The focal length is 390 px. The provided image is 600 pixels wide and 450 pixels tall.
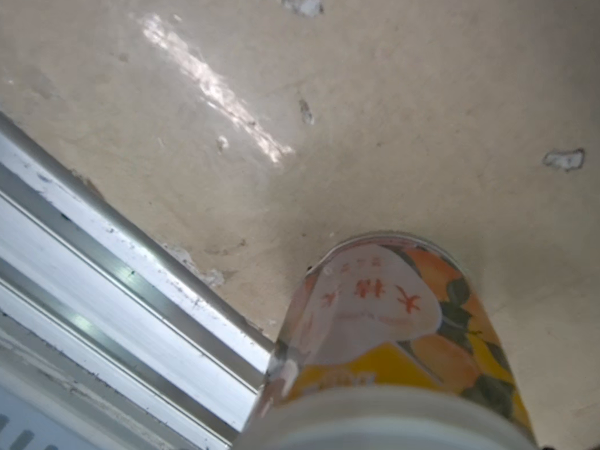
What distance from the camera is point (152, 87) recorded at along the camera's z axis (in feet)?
0.396

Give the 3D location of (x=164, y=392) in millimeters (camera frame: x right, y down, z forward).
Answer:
(-53, 63, 161)

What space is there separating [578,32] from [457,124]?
1.39 inches

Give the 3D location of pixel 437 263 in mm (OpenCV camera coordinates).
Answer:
(40, 11, 107)

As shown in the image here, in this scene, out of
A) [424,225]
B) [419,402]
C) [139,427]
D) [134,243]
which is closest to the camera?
[419,402]

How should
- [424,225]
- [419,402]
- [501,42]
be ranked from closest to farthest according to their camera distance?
[419,402] < [501,42] < [424,225]

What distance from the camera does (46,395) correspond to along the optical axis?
16.9cm

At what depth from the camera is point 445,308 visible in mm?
88

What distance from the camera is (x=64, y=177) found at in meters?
0.137

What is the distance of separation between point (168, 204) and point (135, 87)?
0.106 ft

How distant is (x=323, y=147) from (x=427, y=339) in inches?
2.43

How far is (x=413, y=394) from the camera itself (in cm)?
6.0

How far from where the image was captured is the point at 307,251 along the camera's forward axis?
0.418 feet

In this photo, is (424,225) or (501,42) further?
(424,225)

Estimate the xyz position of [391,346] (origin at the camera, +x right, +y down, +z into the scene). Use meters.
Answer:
(0.018, 0.022, 0.071)

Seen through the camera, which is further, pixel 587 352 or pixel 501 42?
pixel 587 352

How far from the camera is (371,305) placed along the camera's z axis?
0.084 meters

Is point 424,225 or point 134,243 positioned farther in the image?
point 134,243

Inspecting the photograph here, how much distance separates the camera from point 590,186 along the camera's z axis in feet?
0.333

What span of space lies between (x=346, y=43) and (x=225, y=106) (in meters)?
0.038

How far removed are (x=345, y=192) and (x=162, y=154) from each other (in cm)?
5.6

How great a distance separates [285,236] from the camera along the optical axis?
0.418 ft

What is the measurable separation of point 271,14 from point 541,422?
15.9cm
